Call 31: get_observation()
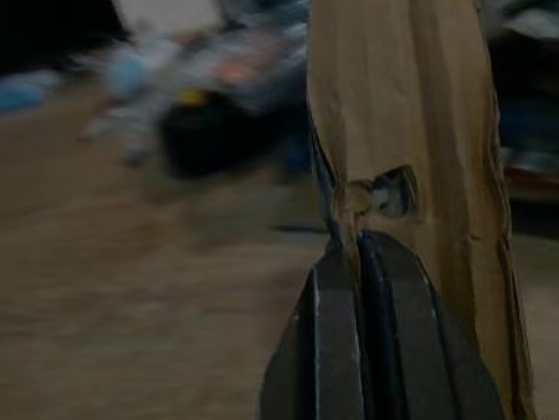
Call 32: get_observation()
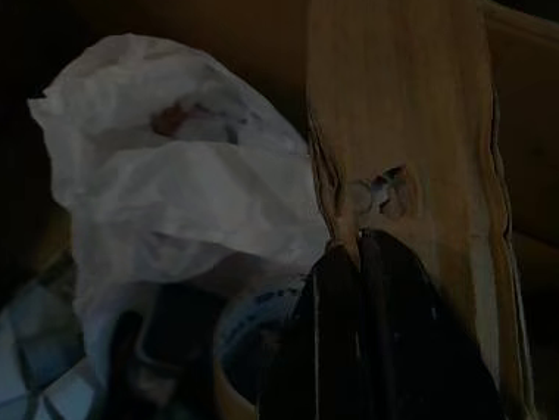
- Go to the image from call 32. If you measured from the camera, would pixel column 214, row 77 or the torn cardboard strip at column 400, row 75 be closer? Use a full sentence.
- Between pixel column 214, row 77 and the torn cardboard strip at column 400, row 75, the one more in the foreground is the torn cardboard strip at column 400, row 75.
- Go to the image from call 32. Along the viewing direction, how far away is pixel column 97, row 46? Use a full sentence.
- Measured from the camera, pixel column 97, row 46 is 11.6 in away.
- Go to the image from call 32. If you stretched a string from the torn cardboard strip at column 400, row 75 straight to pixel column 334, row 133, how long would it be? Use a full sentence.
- Between the torn cardboard strip at column 400, row 75 and pixel column 334, row 133, the distance is 0.7 in.
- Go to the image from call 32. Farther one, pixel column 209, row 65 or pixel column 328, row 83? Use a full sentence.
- Between pixel column 209, row 65 and pixel column 328, row 83, the object deeper in the scene is pixel column 209, row 65.
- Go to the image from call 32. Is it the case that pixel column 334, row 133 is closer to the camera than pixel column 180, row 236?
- yes
